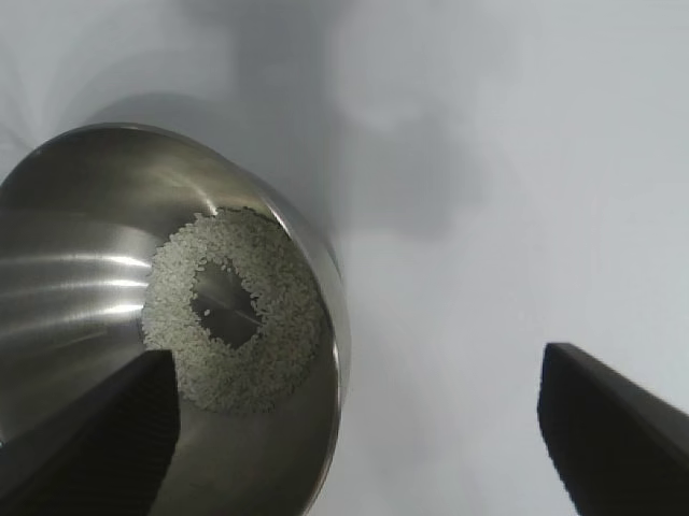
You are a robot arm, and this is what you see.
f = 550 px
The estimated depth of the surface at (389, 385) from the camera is 30.0 cm.
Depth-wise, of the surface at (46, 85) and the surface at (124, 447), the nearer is the surface at (124, 447).
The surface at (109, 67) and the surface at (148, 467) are 30.1 cm apart.
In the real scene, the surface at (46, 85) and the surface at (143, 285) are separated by 15.0 cm, point to point.
